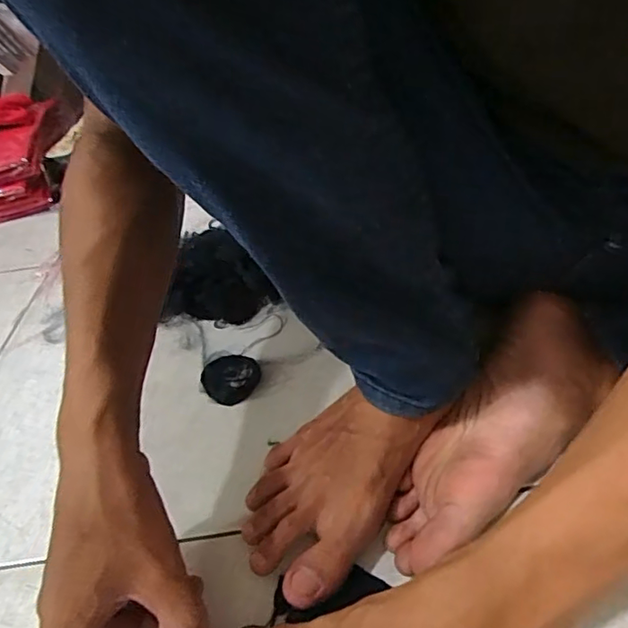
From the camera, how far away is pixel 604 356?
14.59 inches

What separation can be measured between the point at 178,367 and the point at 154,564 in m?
0.244

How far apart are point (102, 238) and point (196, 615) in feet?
0.724

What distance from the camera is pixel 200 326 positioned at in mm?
549

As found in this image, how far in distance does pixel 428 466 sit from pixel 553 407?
9.2 cm

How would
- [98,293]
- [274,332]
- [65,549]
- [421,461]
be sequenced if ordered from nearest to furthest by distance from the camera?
[65,549]
[98,293]
[421,461]
[274,332]

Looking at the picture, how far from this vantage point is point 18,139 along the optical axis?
80.2cm

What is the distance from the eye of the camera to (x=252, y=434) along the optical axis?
0.445m

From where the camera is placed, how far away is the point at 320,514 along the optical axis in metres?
0.358

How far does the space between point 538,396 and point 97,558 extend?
10.96 inches

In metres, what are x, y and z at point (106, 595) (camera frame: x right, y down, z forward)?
(-0.100, 0.136, 0.279)

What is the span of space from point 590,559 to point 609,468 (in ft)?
0.126

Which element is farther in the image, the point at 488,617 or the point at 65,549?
the point at 65,549

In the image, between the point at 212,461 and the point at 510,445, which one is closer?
the point at 510,445

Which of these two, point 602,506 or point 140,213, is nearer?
point 602,506

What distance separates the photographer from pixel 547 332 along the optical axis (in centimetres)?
37.6

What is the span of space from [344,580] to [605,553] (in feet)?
0.527

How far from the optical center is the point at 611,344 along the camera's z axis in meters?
0.370

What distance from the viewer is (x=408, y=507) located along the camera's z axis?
362mm

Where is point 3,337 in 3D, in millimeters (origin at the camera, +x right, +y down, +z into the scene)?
(-324, 23, 582)

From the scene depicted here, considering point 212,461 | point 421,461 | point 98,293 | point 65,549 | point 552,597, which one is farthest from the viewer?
point 212,461

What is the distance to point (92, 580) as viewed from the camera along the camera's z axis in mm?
280

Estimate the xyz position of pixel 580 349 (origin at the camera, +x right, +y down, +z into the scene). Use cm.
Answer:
(18.9, 2.5, 37.4)
